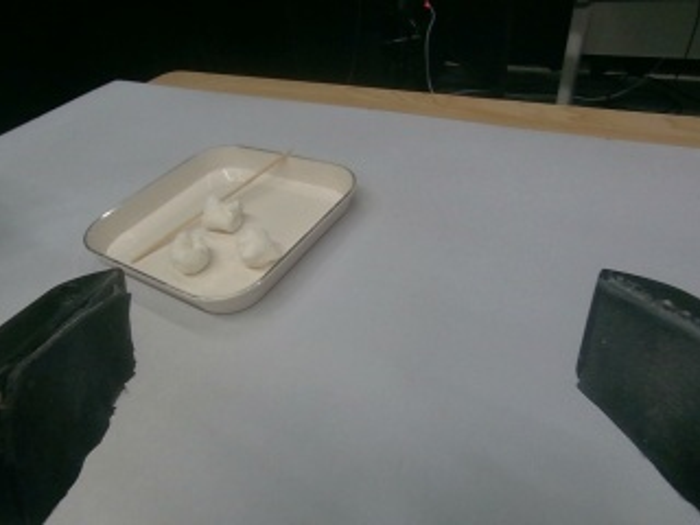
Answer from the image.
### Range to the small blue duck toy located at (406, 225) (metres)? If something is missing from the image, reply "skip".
skip

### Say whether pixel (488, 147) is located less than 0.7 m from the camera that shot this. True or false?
true

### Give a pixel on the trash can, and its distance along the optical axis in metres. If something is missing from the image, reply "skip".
skip

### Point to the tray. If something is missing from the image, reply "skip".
(296, 211)

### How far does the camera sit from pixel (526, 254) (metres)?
0.279

